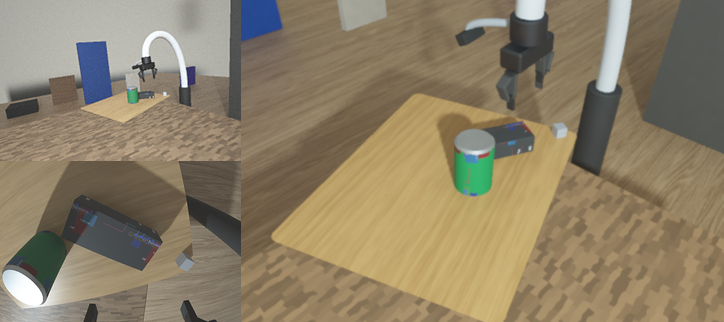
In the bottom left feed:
how far ahead of the gripper tips is the cube at pixel x=184, y=261 along its axis
A rough figure will do. Say it as you would aloud.

One hundred fourteen millimetres.

Which way, and how far, should the hand shift sideways to be centered on the cube at pixel x=184, y=261? A rough figure will do. Say it as you would aloud.

Ninety-two millimetres to the right.

What's the distance between the gripper's fingertips and the can? A rough figure will do. Say it as you would aloud.

One hundred thirty-two millimetres.

